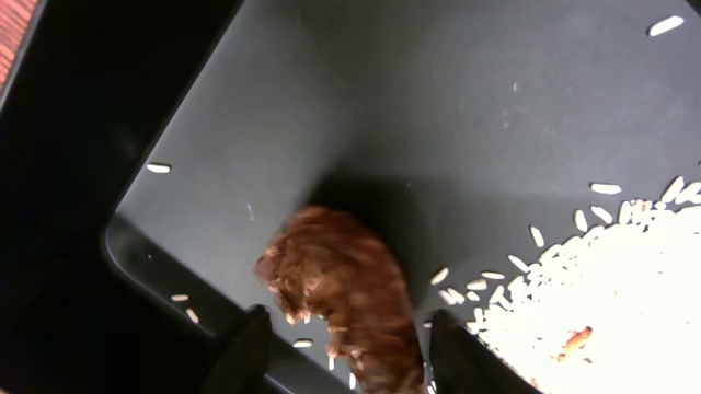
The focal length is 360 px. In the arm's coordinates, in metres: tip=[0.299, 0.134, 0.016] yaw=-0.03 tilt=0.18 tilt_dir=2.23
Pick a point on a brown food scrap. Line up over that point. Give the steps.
Brown food scrap: at (333, 287)
Going straight down, the gripper lands at: (348, 323)
Error right in the picture: about -0.003 m
Error up in the picture: about 0.013 m
Picture right, in the arm's axes = (cos(yaw), sin(yaw)) = (cos(-0.03), sin(-0.03)) = (1.000, -0.030)
Picture up, in the arm's axes = (-sin(yaw), cos(yaw)) = (0.030, 1.000)
Move = error right * picture right + error up * picture up = -0.003 * (1.000, -0.030) + 0.013 * (0.030, 1.000) = (-0.003, 0.013) m
New position = tip + move = (0.299, 0.134) + (-0.003, 0.013) = (0.296, 0.147) m
Length of the move = sqrt((-0.003)^2 + 0.013^2) = 0.013 m
Lined up to begin with (within 0.02 m)? 0.013 < 0.02, so yes
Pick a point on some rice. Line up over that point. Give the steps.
Rice: at (624, 273)
Going straight down, the gripper lands at: (348, 323)
Error right in the picture: about 0.077 m
Error up in the picture: about 0.010 m
Picture right, in the arm's axes = (cos(yaw), sin(yaw)) = (cos(-0.03), sin(-0.03)) = (1.000, -0.030)
Picture up, in the arm's axes = (-sin(yaw), cos(yaw)) = (0.030, 1.000)
Move = error right * picture right + error up * picture up = 0.077 * (1.000, -0.030) + 0.010 * (0.030, 1.000) = (0.077, 0.008) m
New position = tip + move = (0.299, 0.134) + (0.077, 0.008) = (0.376, 0.142) m
Length of the move = sqrt(0.077^2 + 0.008^2) = 0.077 m
Lined up to begin with (within 0.02 m)? 0.077 >= 0.02, so no
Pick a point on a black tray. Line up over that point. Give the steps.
Black tray: at (460, 120)
Going straight down, the gripper lands at: (348, 323)
Error right in the picture: about 0.027 m
Error up in the picture: about 0.052 m
Picture right, in the arm's axes = (cos(yaw), sin(yaw)) = (cos(-0.03), sin(-0.03)) = (1.000, -0.030)
Picture up, in the arm's axes = (-sin(yaw), cos(yaw)) = (0.030, 1.000)
Move = error right * picture right + error up * picture up = 0.027 * (1.000, -0.030) + 0.052 * (0.030, 1.000) = (0.029, 0.051) m
New position = tip + move = (0.299, 0.134) + (0.029, 0.051) = (0.328, 0.185) m
Length of the move = sqrt(0.029^2 + 0.051^2) = 0.059 m
Lined up to begin with (within 0.02 m)? 0.059 >= 0.02, so no
